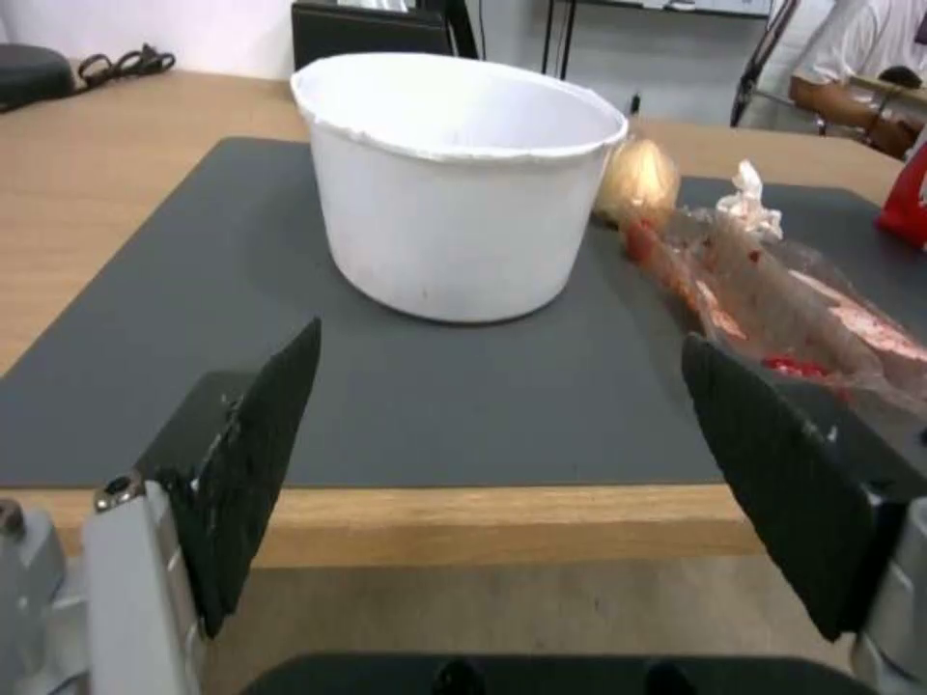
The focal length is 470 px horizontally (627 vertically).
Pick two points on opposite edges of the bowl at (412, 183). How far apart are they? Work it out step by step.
Physical size ≈ 18.2 cm
Opposite edges: (314, 168), (590, 211)
Apparent size = sqrt((590 - 314)^2 + (211 - 168)^2) = 279 px
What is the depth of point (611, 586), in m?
1.105
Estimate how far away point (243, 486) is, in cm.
8.9
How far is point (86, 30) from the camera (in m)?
0.692
